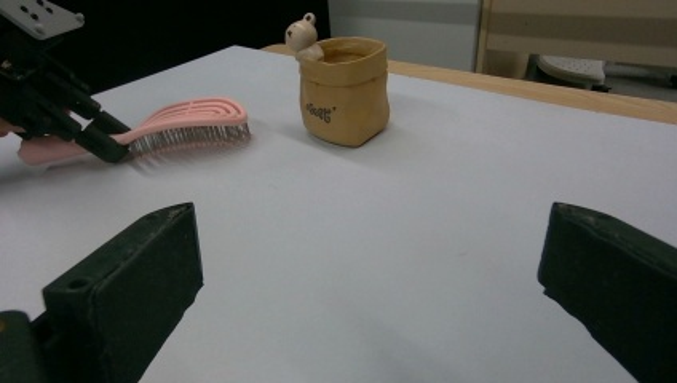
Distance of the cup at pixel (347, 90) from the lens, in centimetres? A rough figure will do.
28 cm
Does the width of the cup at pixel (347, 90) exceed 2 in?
yes
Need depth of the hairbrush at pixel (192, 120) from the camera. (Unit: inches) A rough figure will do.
13 in
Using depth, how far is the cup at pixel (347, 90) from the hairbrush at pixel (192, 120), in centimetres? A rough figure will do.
15 cm
